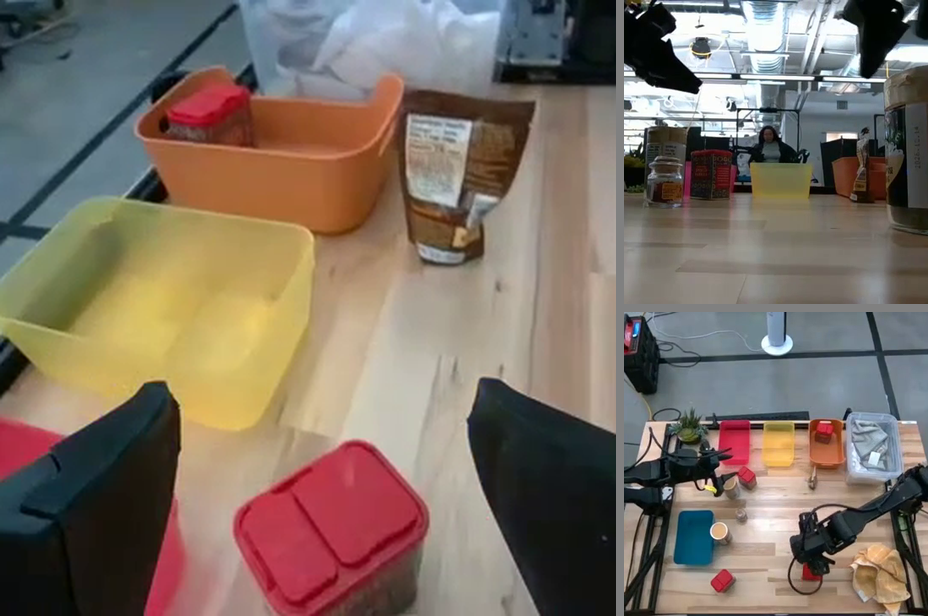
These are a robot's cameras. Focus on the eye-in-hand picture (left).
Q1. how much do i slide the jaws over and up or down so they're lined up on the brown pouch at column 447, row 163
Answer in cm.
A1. 10.7 cm right, 2.4 cm up

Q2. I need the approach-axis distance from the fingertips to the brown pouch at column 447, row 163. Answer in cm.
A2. approx. 28.9 cm

